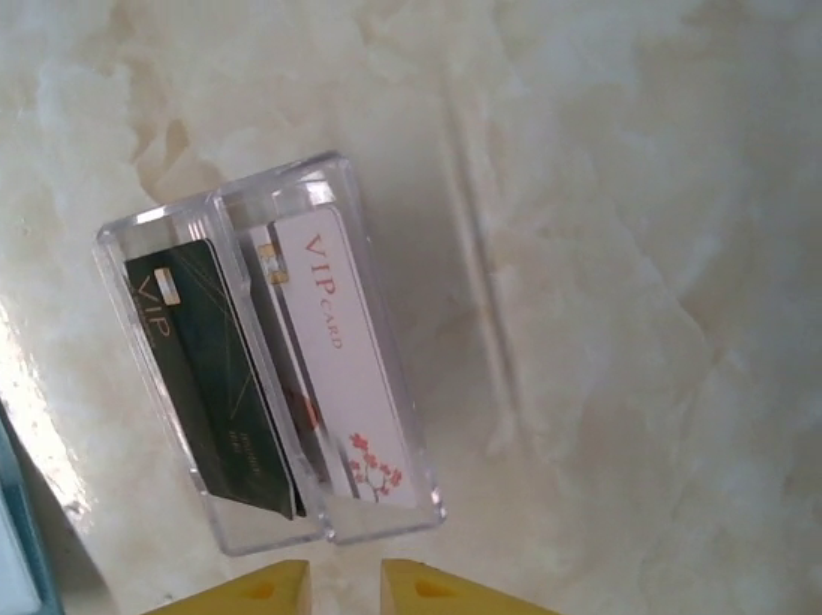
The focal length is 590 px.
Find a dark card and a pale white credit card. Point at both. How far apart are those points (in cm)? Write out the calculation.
Dark card: at (178, 288), depth: about 16.9 cm
Pale white credit card: at (337, 374), depth: about 16.2 cm
Difference in the image plane: about 5.2 cm
Depth difference = 16.9 - 16.2 = 0.7 cm
Total distance = sqrt(difference in the image plane^2 + depth difference^2) = sqrt(5.2^2 + 0.7^2) = 5.2 cm
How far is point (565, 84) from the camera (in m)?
0.20
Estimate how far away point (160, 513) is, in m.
0.22
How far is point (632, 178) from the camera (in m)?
0.21
